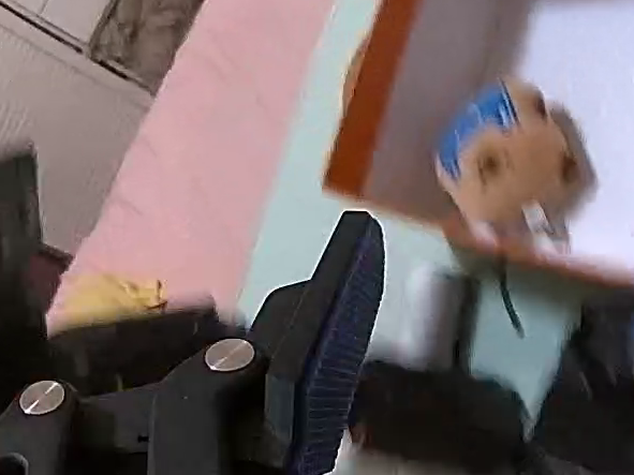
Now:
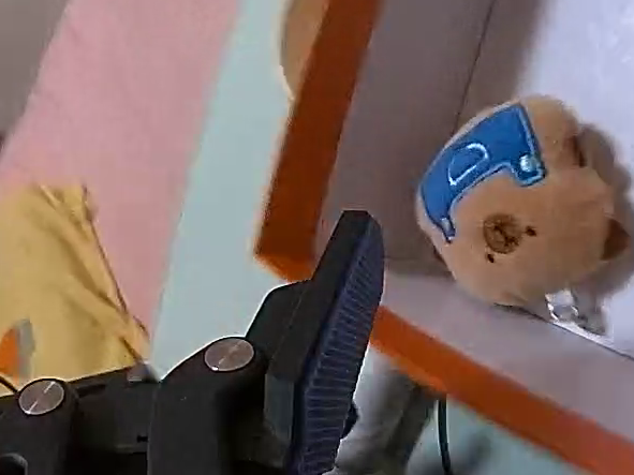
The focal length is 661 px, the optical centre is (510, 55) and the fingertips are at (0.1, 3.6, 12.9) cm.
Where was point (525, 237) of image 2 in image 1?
[506, 168]
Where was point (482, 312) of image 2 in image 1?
[481, 231]
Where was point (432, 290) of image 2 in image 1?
[447, 227]
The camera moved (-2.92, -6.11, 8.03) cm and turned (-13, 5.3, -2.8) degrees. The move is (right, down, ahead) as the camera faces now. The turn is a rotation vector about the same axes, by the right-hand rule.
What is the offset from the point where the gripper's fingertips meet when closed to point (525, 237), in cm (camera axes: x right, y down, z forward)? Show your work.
In image 1: (506, 168)
Lens distortion: small
Corrected for the turn = (506, 168) rotated by (13, -5.3, 2.8) degrees = (443, 15)
Shift in y = 15 - 237 = -222 px
Pixels from centre = 15 - 55 = -40 px
Depth = (focal length × move down - pixels from centre × move ahead) / shift = (661 × (-6.11) - (-40) × 8.03) / (-222) = (-4038.71 - (-321.2)) / (-222) = -3717.51 / (-222) = 16.7 cm
Right of the camera = (x - centre x) × depth / focal length = (525 - 510) × 16.7 / 661 = 0.4 cm
Down from the camera = (y - centre y) × depth / focal length = (237 - 55) × 16.7 / 661 = 4.6 cm
From the fingertips = (right, down, depth) - fingertips = (0.4, 4.6, 16.7) - (0.1, 3.6, 12.9) = (0.3, 1.0, 3.8) cm
Between the fingers? no
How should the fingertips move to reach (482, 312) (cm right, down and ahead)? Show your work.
In image 1: (481, 231)
Lens distortion: large, but it has little effect on this depth
Corrected for the turn = (481, 231) rotated by (13, -5.3, 2.8) degrees = (416, 75)
Shift in y = 75 - 312 = -237 px
Pixels from centre = 75 - 55 = 20 px
Depth = (focal length × move down - pixels from centre × move ahead) / shift = (661 × (-6.11) - 20 × 8.03) / (-237) = (-4038.71 - 160.6) / (-237) = -4199.31 / (-237) = 17.7 cm
Right of the camera ≈ -0.8 cm
Down from the camera ≈ 7.3 cm
From the fingertips = (right, down, depth) - fingertips = (-0.8, 7.3, 17.7) - (0.1, 3.6, 12.9) = (-0.9, 3.7, 4.8) cm
Between the fingers? no
